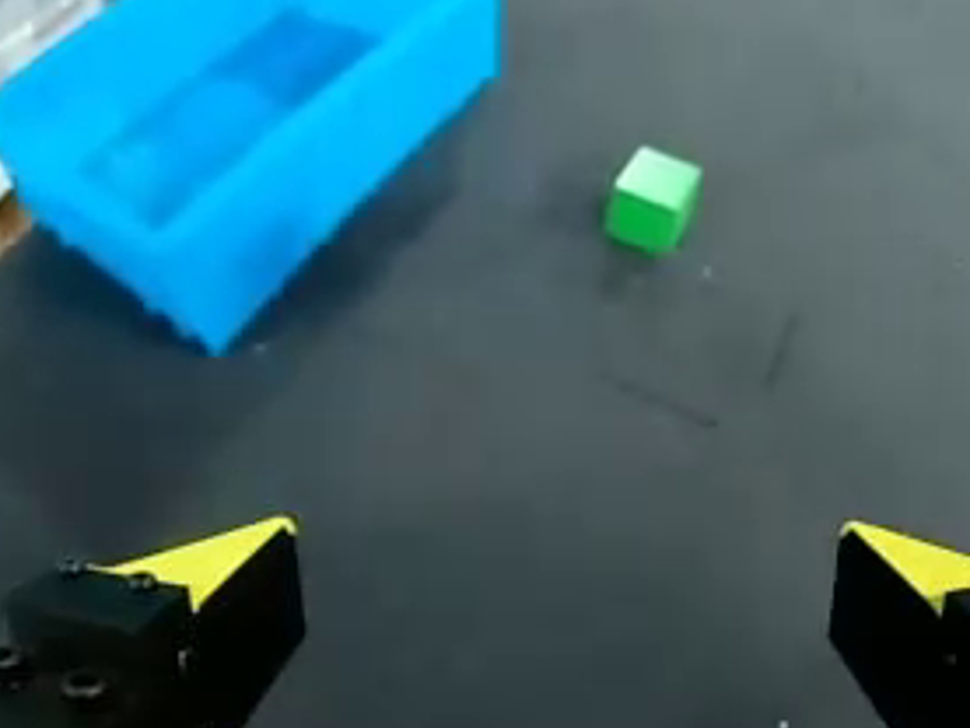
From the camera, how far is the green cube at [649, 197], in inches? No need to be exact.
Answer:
12
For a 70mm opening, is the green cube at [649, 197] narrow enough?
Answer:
yep
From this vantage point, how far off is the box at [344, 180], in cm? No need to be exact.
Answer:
31
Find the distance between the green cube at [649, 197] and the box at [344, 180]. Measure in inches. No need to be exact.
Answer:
5
